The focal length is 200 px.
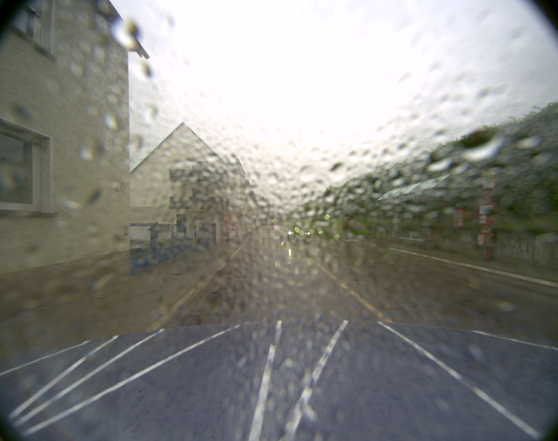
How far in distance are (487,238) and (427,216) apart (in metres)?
6.25

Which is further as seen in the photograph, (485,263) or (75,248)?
(485,263)

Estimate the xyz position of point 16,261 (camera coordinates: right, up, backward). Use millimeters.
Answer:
(-4117, -606, -3058)

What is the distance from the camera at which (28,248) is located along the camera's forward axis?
3212mm

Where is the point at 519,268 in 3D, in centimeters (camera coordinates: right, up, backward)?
(710, -137, -581)

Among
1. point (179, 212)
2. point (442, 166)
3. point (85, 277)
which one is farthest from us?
point (179, 212)

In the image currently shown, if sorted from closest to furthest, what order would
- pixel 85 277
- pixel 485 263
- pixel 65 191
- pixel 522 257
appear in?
pixel 65 191
pixel 85 277
pixel 522 257
pixel 485 263

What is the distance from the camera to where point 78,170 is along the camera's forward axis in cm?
408

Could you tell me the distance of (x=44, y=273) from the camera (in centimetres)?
343

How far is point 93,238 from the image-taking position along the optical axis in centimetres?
441

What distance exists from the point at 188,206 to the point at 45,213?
62.1ft

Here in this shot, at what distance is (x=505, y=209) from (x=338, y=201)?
17511mm

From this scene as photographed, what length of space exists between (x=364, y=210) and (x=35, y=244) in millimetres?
20290

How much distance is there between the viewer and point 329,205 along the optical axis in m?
29.9

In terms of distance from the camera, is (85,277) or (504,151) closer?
(85,277)

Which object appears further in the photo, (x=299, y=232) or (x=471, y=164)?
(x=299, y=232)

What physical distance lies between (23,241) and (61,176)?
1.33 m

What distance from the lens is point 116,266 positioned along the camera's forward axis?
506 cm

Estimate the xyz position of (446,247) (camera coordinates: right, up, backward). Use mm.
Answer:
(7427, -1088, -8745)

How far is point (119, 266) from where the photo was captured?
16.8 ft

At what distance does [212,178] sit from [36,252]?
17550 millimetres

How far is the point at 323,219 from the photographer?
31.3 m

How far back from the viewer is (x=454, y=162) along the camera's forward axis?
9685 mm
